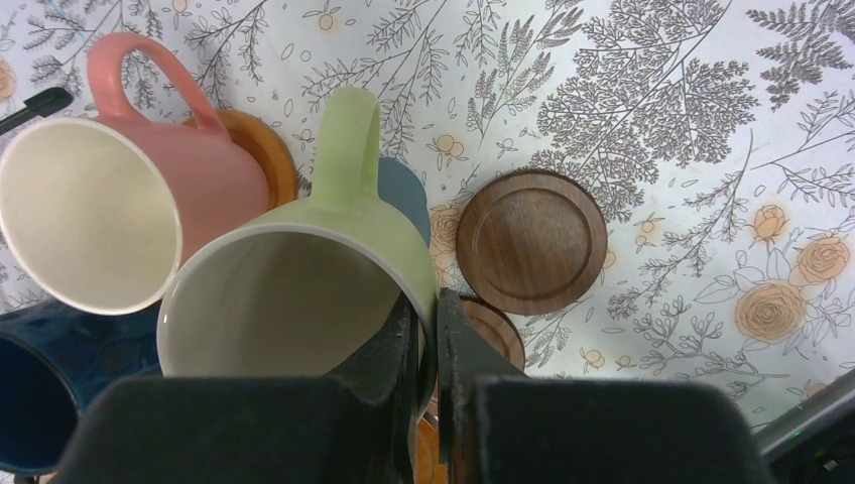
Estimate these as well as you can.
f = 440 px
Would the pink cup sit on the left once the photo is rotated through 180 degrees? No
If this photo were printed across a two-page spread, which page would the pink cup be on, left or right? Left
